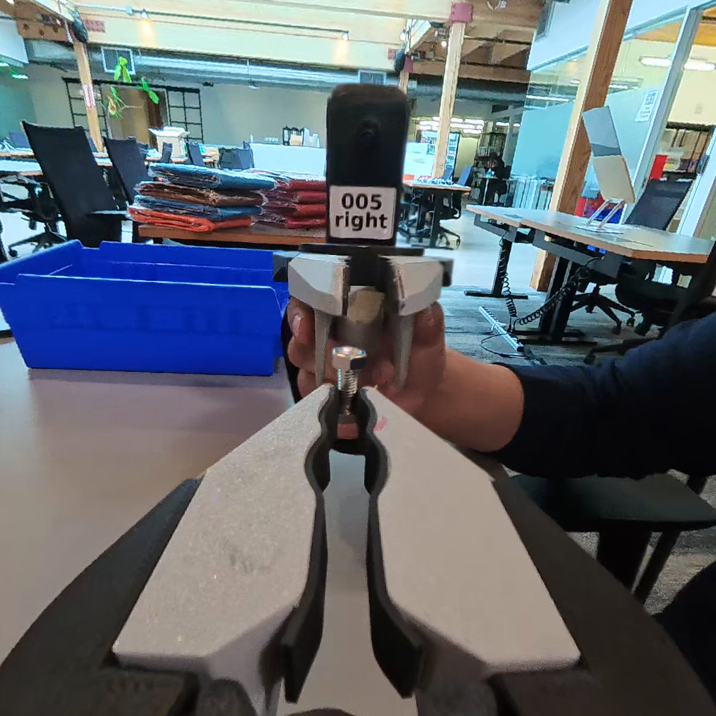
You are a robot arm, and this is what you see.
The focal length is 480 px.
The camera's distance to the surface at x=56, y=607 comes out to 65 millimetres.
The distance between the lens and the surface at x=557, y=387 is 411 millimetres.
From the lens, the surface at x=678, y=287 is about 2661 millimetres away.
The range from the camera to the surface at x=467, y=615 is 64 millimetres.
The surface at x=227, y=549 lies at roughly 75 millimetres from the camera.
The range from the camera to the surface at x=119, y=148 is 2770 millimetres.
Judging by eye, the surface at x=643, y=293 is 2715 millimetres from the camera.
